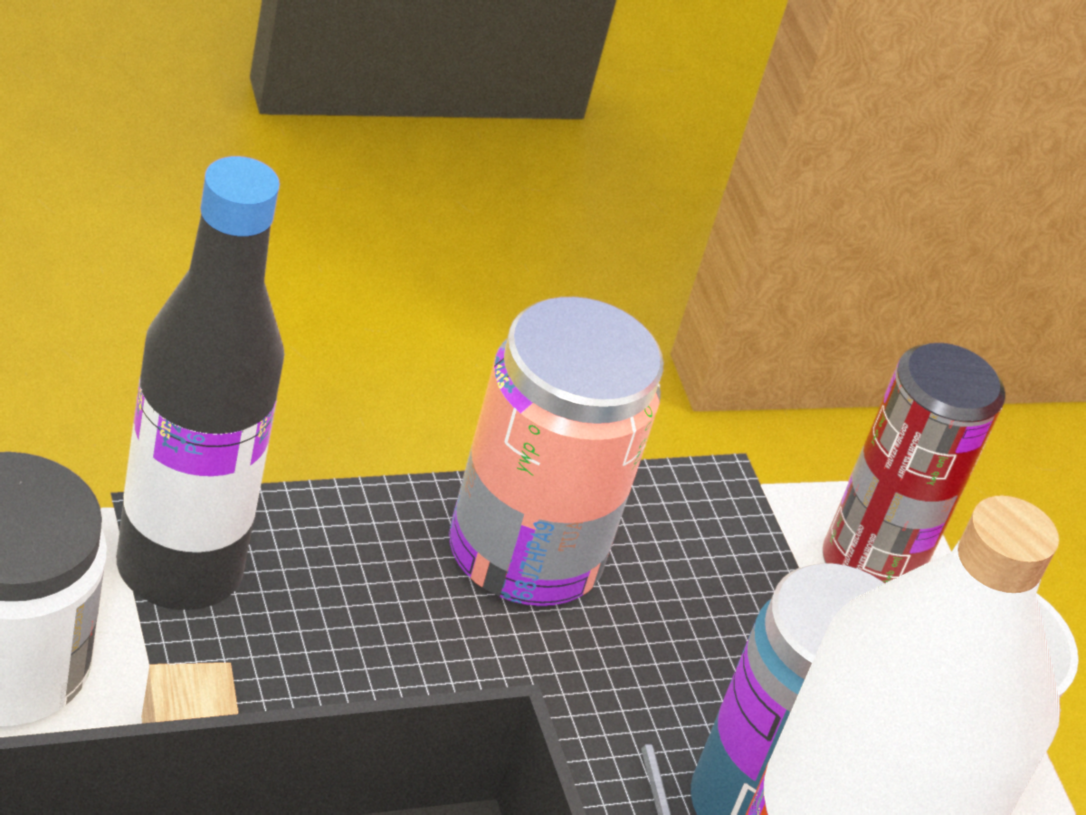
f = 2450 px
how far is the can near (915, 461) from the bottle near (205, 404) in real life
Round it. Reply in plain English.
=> The distance is about 34 cm.
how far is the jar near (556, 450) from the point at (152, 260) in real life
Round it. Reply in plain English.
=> The distance is about 157 cm.
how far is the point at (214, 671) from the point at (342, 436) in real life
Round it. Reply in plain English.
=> The distance is about 141 cm.
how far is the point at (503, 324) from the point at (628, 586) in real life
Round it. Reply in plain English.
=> The distance is about 146 cm.
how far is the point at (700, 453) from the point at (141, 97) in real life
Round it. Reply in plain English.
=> The distance is about 78 cm.
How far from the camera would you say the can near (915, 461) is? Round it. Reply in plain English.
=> The can near (915, 461) sits about 116 cm away.
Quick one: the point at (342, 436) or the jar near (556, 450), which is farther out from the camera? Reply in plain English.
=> The point at (342, 436) is further.
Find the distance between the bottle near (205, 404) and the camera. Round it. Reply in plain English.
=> 104 cm from the camera.
